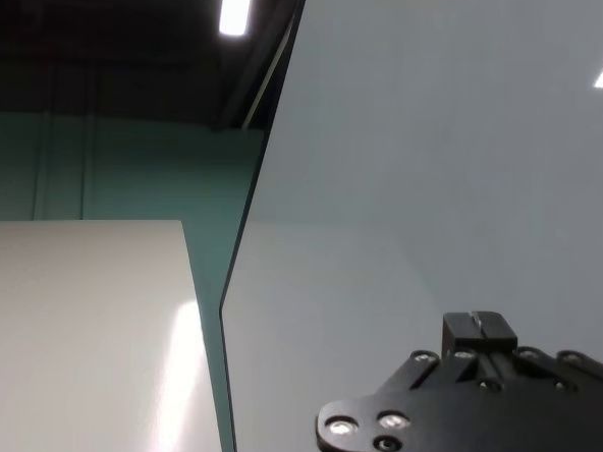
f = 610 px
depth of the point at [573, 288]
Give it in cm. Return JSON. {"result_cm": 24.1}
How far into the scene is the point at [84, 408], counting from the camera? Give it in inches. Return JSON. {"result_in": 54.3}
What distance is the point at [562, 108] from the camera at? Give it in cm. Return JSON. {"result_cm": 24.7}
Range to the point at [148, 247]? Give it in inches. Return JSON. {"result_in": 74.0}
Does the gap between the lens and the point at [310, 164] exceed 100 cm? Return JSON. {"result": false}
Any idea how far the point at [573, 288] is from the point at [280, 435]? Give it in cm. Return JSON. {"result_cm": 46.9}
